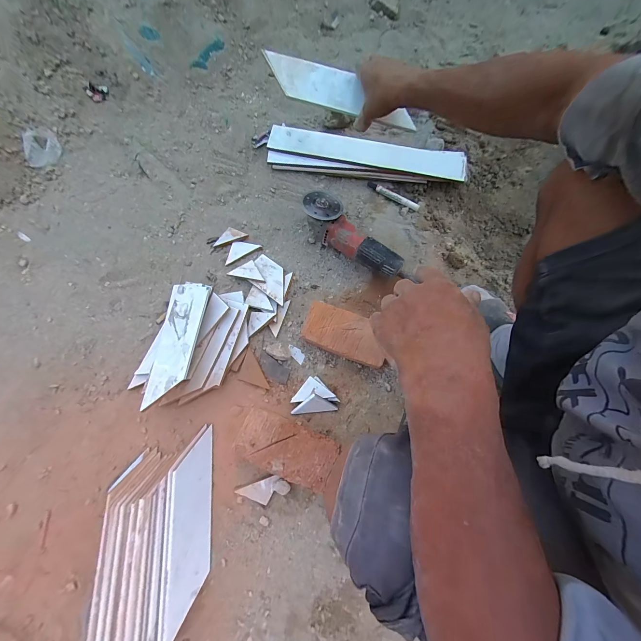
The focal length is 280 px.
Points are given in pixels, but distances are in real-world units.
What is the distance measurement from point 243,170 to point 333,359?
1.803 feet

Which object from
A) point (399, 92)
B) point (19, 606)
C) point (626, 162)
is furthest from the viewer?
point (19, 606)

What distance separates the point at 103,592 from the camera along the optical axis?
0.439 m

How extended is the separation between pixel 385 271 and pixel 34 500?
832 millimetres

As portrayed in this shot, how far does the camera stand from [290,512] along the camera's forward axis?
1.748 feet

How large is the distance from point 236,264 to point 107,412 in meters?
0.423

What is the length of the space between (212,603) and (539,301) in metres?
0.707

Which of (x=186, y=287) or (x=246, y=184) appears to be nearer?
(x=186, y=287)

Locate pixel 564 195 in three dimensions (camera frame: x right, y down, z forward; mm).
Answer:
(277, -142, 316)

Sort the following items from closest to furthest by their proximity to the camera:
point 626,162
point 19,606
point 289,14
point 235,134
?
point 626,162 < point 19,606 < point 235,134 < point 289,14

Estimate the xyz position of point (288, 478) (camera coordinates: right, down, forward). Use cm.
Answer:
(-5.6, 28.3, 50.0)

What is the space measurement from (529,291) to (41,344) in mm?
922

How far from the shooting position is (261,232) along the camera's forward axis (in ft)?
2.251

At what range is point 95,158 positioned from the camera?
0.748 m

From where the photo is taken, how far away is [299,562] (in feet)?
1.650

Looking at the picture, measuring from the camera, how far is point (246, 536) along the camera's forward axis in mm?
516

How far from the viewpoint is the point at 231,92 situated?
79.7 cm

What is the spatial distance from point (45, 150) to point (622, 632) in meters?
1.227

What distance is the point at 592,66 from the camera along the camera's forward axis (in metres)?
0.273

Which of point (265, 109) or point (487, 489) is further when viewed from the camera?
point (265, 109)

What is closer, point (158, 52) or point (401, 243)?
point (401, 243)

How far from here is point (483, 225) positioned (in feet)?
2.373

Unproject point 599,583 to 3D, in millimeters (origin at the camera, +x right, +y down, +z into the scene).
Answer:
(230, 217, 229)
